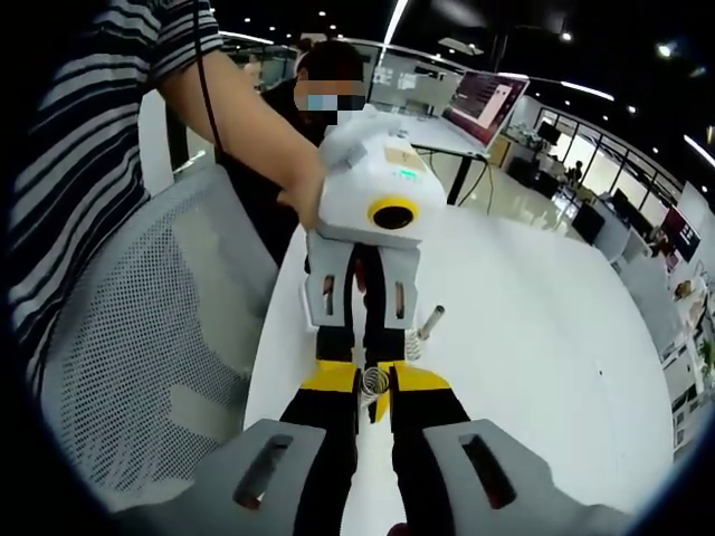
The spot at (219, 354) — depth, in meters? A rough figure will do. 0.21
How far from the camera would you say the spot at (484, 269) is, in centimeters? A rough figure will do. 41
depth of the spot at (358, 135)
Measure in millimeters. 117
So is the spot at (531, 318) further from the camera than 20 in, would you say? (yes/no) no
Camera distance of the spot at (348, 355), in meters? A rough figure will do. 0.14
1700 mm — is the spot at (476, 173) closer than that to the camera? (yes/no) no
